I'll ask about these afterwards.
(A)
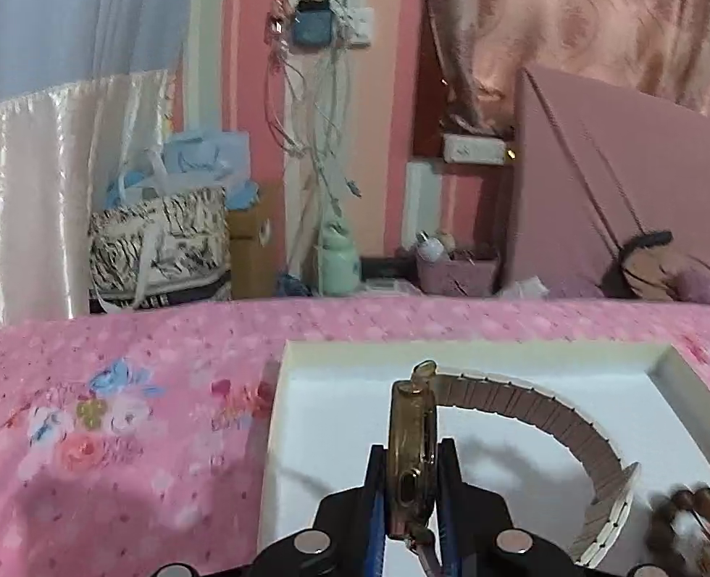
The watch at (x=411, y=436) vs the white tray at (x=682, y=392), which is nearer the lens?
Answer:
The watch
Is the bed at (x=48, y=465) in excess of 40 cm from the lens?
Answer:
No
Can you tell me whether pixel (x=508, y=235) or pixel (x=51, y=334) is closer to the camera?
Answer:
Pixel (x=51, y=334)
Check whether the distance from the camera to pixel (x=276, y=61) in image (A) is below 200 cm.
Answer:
Yes
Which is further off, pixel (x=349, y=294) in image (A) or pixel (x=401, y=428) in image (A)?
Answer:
Pixel (x=349, y=294) in image (A)
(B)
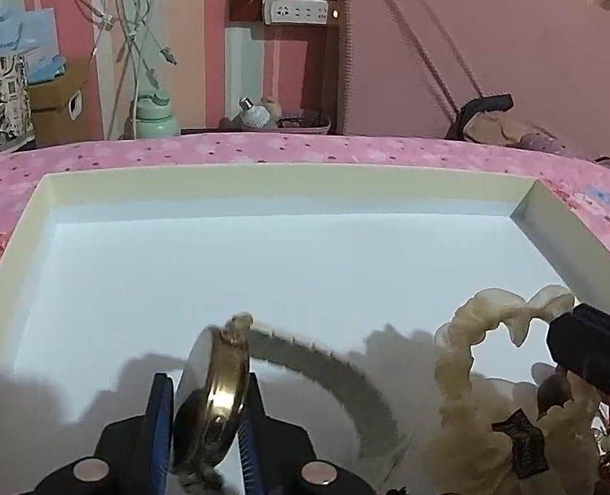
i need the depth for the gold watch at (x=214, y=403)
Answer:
10 cm
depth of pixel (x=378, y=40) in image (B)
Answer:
88 cm
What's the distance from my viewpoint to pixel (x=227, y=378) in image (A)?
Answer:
33 cm
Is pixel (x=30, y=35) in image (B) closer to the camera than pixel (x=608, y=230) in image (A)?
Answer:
Yes
